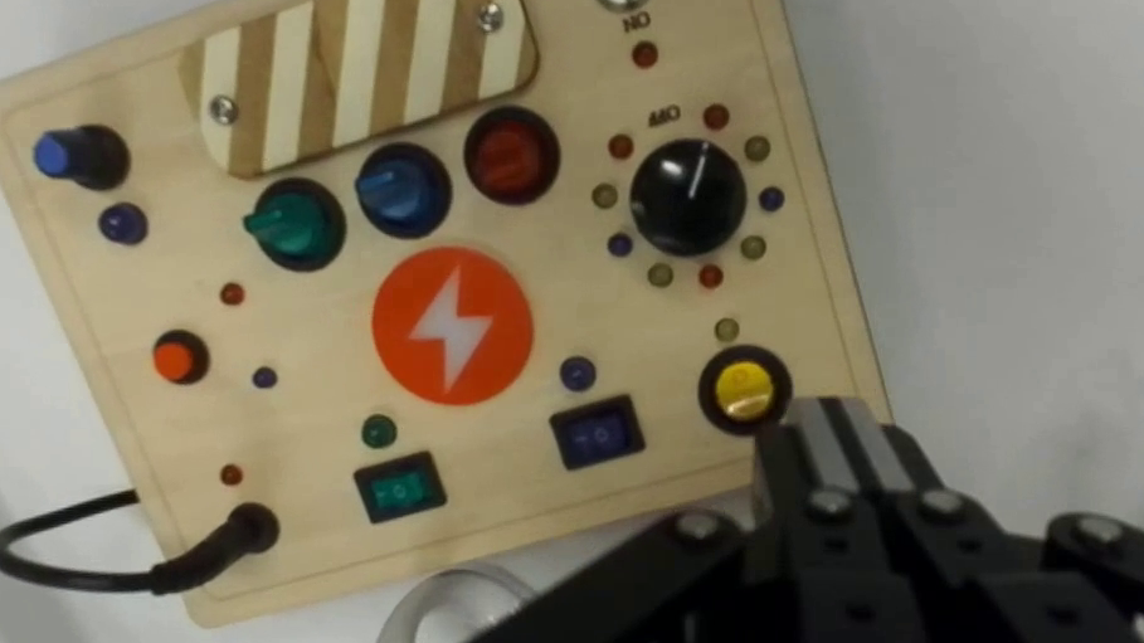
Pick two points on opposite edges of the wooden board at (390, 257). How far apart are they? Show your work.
Physical size ≈ 19.4 cm
Edges: (72, 342), (817, 144)
Size in the image = sqrt((817 - 72)^2 + (342 - 144)^2) = 771 px
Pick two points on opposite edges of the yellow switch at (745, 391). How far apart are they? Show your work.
Physical size ≈ 1.5 cm
Edges: (745, 361), (745, 423)
Size in the image = 423 - 361 = 62 px
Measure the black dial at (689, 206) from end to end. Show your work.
Physical size ≈ 2.6 cm
Edges: (689, 140), (689, 256)
Size in the image = 256 - 140 = 116 px
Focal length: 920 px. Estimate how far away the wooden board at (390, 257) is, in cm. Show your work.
Distance from the camera = focal length * physical size / size in the image = 920 * 19.4 / 771 = 23.1 cm
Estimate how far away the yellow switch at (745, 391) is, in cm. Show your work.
Distance from the camera = focal length * physical size / size in the image = 920 * 1.5 / 62 = 22.3 cm
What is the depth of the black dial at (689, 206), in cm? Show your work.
Distance from the camera = focal length * physical size / size in the image = 920 * 2.6 / 116 = 20.6 cm
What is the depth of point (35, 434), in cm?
27.5
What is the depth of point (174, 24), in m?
0.217
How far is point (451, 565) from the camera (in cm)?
24.6
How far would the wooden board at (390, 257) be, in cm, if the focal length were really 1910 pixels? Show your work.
Distance from the camera = focal length * physical size / size in the image = 1910 * 19.4 / 771 = 48.1 cm
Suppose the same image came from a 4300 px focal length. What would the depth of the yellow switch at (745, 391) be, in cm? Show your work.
Distance from the camera = focal length * physical size / size in the image = 4300 * 1.5 / 62 = 104.0 cm
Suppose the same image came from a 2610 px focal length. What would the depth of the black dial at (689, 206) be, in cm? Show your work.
Distance from the camera = focal length * physical size / size in the image = 2610 * 2.6 / 116 = 58.5 cm
